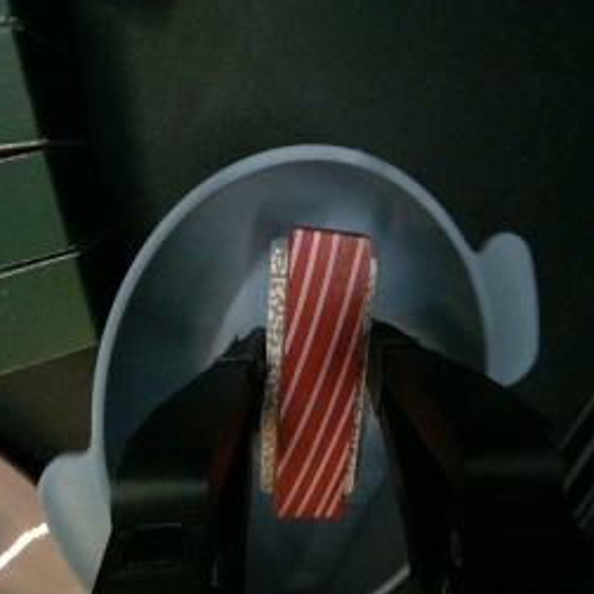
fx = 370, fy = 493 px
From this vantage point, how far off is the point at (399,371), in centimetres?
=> 10.3
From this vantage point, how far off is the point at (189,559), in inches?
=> 2.6
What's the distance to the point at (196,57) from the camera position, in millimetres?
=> 132
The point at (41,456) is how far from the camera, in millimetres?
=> 150
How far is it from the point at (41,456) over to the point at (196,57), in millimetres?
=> 134
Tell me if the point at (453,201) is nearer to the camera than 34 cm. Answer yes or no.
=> yes
